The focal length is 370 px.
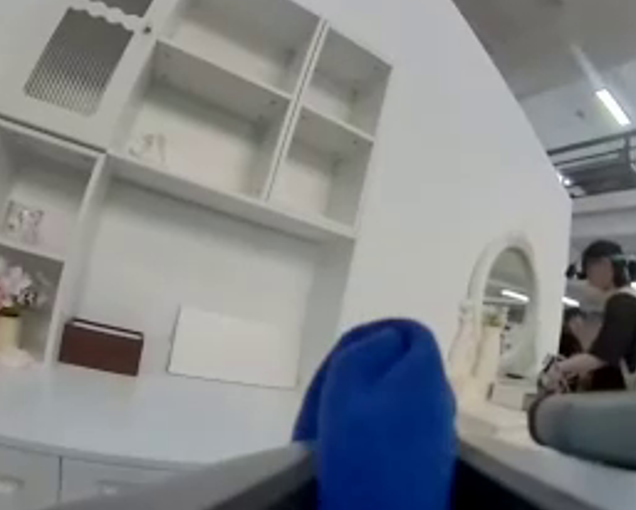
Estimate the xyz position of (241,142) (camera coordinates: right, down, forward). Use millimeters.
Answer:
(-260, -370, 1215)

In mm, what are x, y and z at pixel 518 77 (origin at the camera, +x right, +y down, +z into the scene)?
(3066, -2832, 4946)

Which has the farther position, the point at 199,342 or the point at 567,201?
the point at 567,201

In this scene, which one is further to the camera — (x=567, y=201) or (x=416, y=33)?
(x=567, y=201)

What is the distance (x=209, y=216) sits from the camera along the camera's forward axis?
117.5 centimetres

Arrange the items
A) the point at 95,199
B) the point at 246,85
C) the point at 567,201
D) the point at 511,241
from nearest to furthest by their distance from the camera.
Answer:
1. the point at 95,199
2. the point at 246,85
3. the point at 511,241
4. the point at 567,201

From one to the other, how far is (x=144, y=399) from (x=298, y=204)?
784mm

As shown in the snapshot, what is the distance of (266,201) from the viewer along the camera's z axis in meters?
0.999

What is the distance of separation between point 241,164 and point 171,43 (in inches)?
17.12

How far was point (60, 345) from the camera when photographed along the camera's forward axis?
0.860 meters

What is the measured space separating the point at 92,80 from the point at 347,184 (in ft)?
2.606

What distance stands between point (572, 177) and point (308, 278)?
14.796 ft

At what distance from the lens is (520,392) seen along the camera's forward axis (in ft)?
4.373

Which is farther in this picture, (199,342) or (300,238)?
(300,238)

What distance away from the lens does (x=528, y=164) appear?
6.231ft

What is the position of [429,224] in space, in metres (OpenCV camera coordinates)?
(0.473, -0.134, 1.534)

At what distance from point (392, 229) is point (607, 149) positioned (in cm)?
444.3

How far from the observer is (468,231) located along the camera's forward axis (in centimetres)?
164.8

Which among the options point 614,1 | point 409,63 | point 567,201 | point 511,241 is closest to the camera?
point 409,63

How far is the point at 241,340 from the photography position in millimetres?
1181

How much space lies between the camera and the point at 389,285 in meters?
1.440

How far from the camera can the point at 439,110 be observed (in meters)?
1.584

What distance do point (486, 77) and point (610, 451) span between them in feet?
6.910
